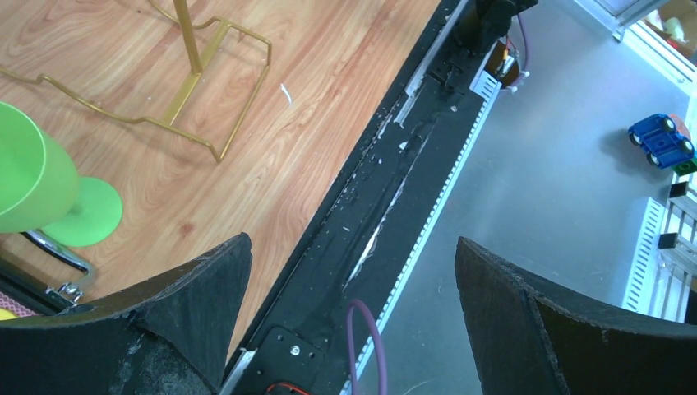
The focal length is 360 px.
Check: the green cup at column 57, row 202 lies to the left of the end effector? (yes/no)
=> yes
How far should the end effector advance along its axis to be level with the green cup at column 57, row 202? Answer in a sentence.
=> The green cup at column 57, row 202 lies ahead of the gripper tips, along the gripper axis, by 7.7 cm.
